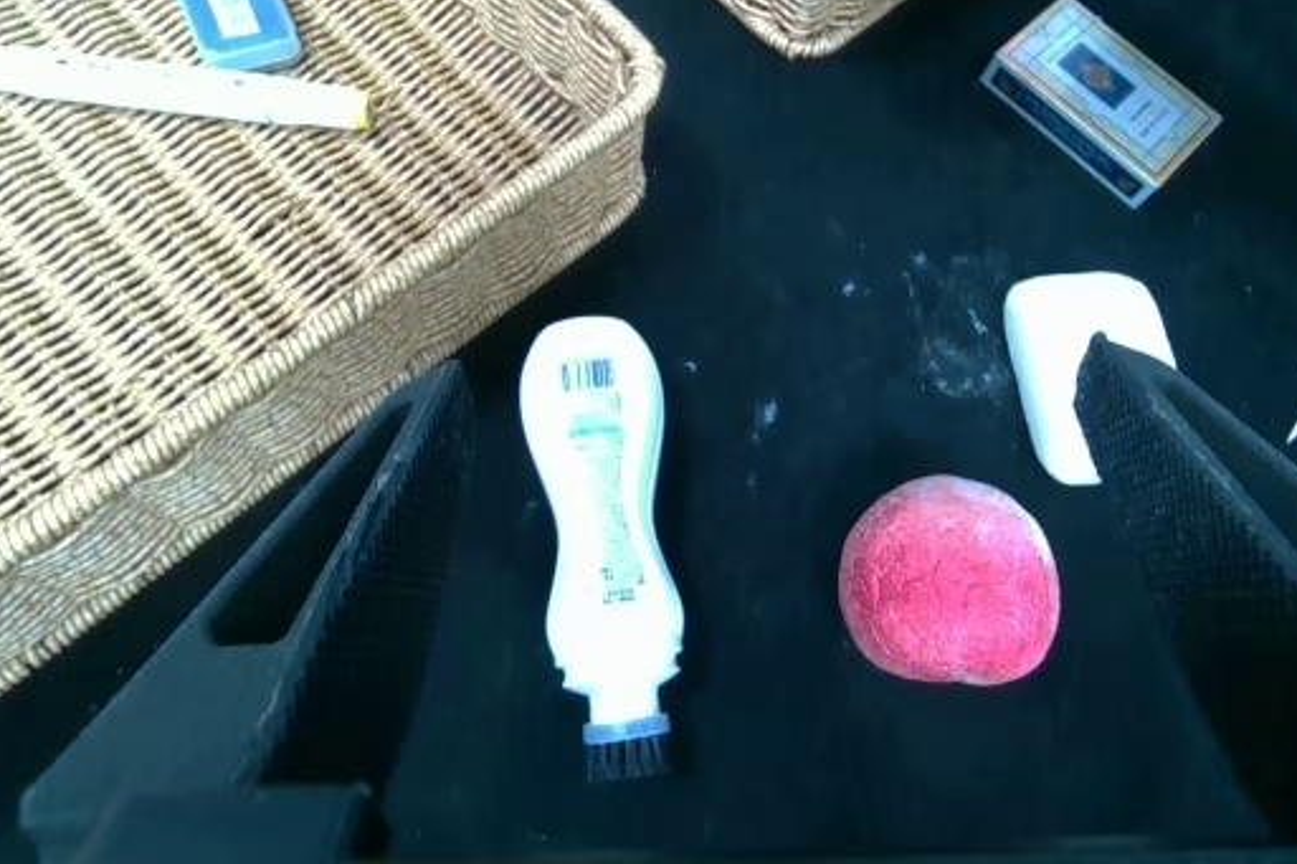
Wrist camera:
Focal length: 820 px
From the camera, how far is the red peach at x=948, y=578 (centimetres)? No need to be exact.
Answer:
about 24 cm
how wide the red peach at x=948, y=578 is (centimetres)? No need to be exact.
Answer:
about 7 cm
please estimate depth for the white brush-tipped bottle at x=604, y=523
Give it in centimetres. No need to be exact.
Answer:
about 26 cm
